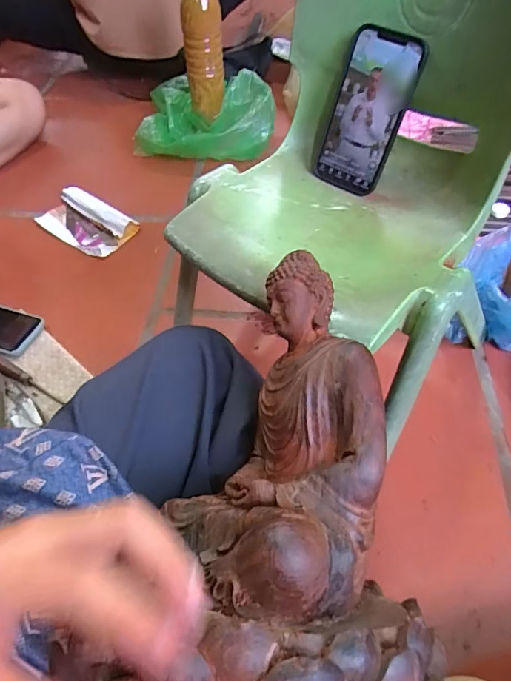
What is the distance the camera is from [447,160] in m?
0.522

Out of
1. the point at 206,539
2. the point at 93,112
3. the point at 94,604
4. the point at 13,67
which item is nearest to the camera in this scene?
the point at 94,604

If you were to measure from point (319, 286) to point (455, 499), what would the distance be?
1.186ft

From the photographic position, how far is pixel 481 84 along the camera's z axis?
0.443 meters

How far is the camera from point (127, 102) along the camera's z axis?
46.86 inches

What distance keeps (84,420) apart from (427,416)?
0.438 meters

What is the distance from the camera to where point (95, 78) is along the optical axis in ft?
4.212

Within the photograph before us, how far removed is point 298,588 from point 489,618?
0.380 m

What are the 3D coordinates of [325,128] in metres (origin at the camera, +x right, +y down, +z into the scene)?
(0.082, -0.249, 0.547)

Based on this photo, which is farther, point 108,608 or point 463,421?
point 463,421

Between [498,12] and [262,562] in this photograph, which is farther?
[498,12]

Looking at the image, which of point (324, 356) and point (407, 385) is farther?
point (407, 385)

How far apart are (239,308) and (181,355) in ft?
1.072

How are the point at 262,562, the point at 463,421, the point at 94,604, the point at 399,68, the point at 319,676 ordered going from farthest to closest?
the point at 463,421, the point at 399,68, the point at 262,562, the point at 319,676, the point at 94,604

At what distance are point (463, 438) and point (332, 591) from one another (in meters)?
0.425

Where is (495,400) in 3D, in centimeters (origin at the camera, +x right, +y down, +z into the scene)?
(32.8, 8.2, 63.8)

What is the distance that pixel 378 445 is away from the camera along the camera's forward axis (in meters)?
0.303

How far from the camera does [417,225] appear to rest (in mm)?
499

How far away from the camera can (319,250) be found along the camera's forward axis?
0.476 meters

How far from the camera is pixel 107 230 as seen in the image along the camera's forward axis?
89.4 centimetres

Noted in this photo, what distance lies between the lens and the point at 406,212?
20.50 inches

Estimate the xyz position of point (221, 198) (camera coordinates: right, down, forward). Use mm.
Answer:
(-38, -160, 522)

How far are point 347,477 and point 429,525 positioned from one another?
1.044 ft
